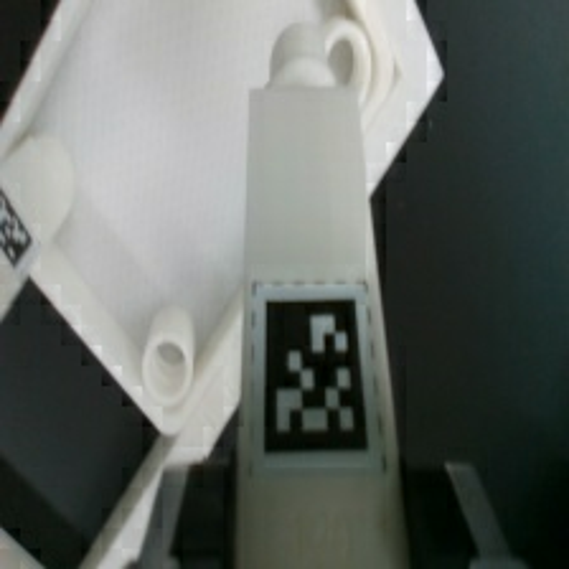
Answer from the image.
- the spot at pixel (x=59, y=252)/the spot at pixel (x=542, y=471) farther from lens: the spot at pixel (x=542, y=471)
- the spot at pixel (x=102, y=189)/the spot at pixel (x=402, y=323) farther from lens: the spot at pixel (x=402, y=323)
- distance from the spot at pixel (x=59, y=252) to the spot at pixel (x=402, y=323): 257 millimetres
- distance from camera to the spot at pixel (x=62, y=351): 295 millimetres
- straight-line distance the spot at pixel (x=102, y=189) to the spot at pixel (x=62, y=351): 80 millimetres
- camera depth of the spot at pixel (x=80, y=273): 279 millimetres
- range the spot at pixel (x=214, y=346) to the spot at pixel (x=542, y=471): 329 millimetres
